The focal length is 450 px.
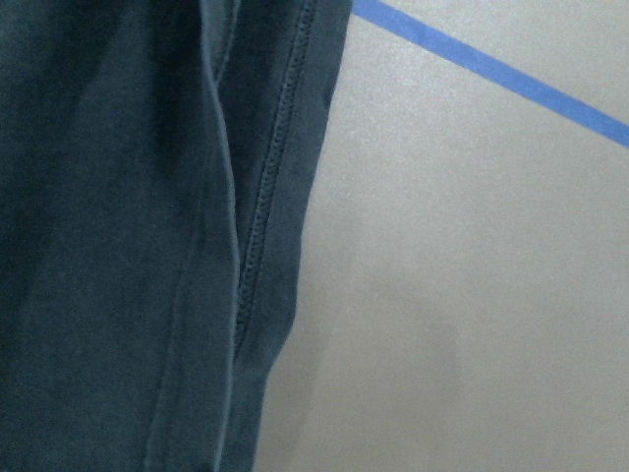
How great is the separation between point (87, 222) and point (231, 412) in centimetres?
7.7

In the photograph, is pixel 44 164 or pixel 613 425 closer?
pixel 44 164

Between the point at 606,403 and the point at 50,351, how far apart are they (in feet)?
0.703

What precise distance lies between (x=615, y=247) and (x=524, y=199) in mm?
50

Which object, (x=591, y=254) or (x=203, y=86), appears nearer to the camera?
(x=203, y=86)

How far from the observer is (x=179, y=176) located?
5.94 inches

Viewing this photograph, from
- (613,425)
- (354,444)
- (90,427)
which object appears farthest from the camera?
(613,425)

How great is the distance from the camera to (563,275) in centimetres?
19.2

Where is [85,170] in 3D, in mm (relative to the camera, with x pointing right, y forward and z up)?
(-73, 144, 20)

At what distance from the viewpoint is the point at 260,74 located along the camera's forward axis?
0.529ft

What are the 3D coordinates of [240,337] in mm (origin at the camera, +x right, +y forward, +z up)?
(-25, 149, -34)

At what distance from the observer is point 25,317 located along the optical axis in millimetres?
136

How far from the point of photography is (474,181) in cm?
18.6

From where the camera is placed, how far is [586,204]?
198 mm

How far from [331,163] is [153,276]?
0.248 ft

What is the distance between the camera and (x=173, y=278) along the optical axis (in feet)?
0.482

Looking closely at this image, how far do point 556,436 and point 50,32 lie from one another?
23.7cm

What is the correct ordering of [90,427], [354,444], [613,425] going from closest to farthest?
[90,427] → [354,444] → [613,425]

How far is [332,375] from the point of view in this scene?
0.166 meters

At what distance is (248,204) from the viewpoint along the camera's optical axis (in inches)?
6.10

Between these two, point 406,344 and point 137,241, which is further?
point 406,344

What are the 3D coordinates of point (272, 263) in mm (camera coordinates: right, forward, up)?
(-15, 156, -10)

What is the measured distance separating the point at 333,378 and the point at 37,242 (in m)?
0.108
